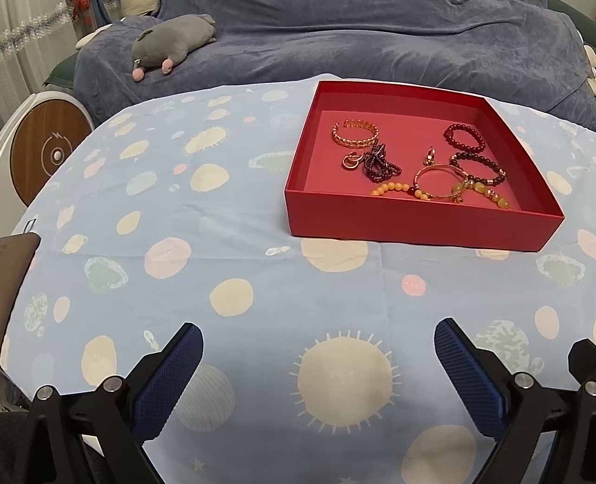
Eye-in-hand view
- pixel [362, 114] depth value: 0.366 meters
- pixel [436, 441] range from camera: 0.129 meters
- farther from viewpoint pixel [255, 61] vs pixel [298, 91]: pixel [255, 61]
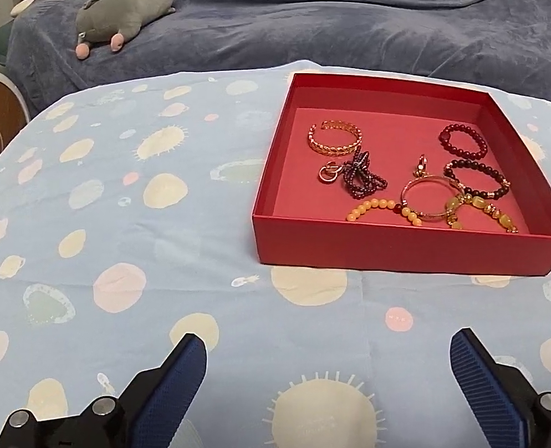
- pixel [434, 80] depth value: 0.460 meters
- pixel [327, 166] range from camera: 0.319 meters
- farther from viewpoint pixel [253, 102] vs pixel [214, 393]: pixel [253, 102]
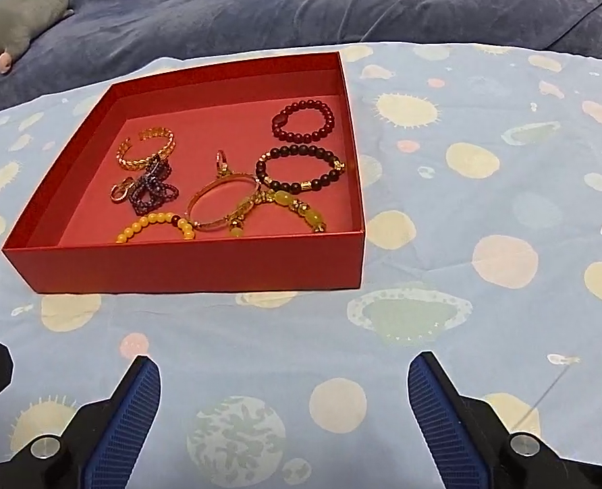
- pixel [589, 70] depth value: 0.440 meters
- pixel [209, 444] range from camera: 0.195 meters
- farther from viewpoint pixel [534, 449] vs pixel [400, 175]: pixel [400, 175]
